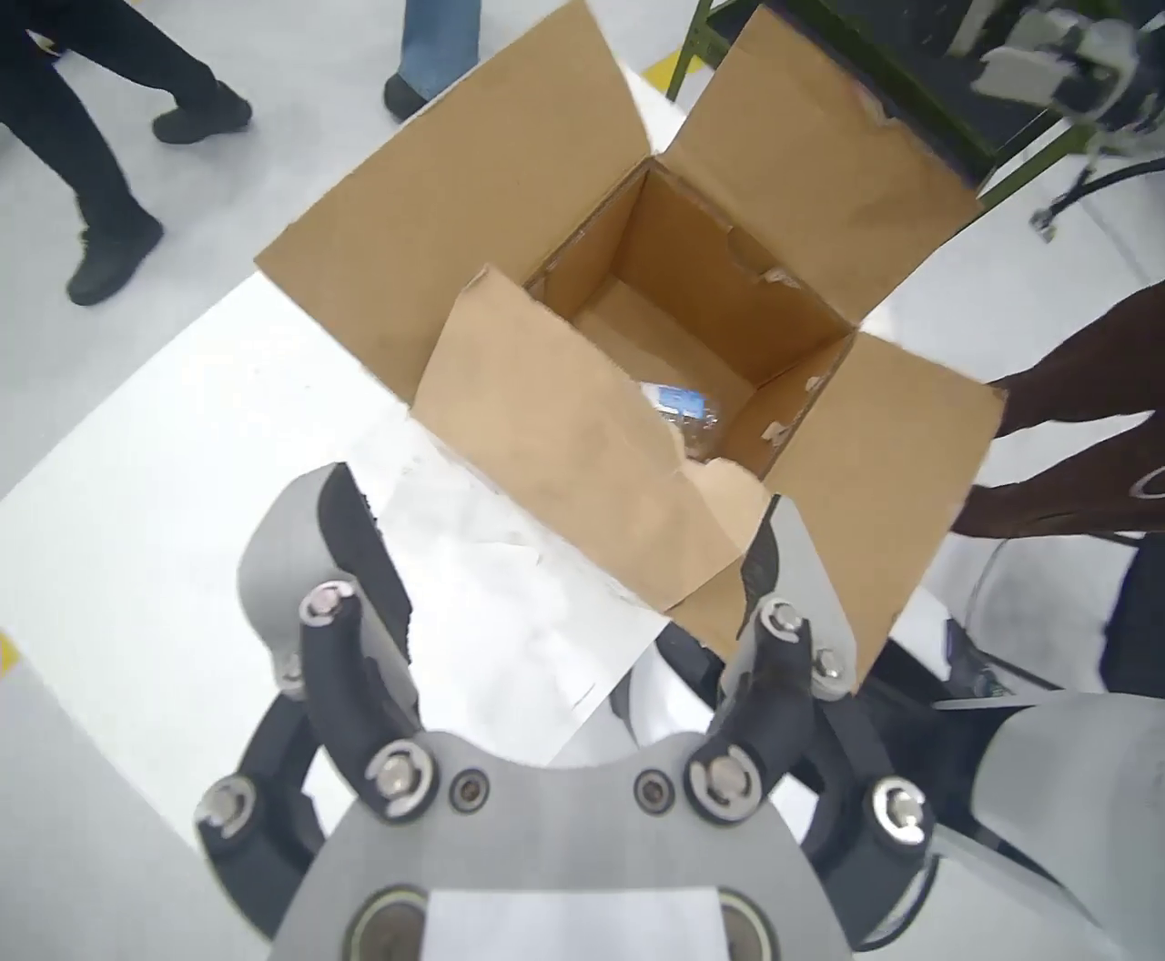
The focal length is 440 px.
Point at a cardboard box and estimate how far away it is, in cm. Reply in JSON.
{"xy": [528, 341], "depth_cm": 25.7}
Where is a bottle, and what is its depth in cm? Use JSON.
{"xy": [681, 405], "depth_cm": 43.2}
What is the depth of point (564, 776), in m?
0.06
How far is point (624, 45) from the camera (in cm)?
138.4
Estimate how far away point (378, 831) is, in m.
0.06
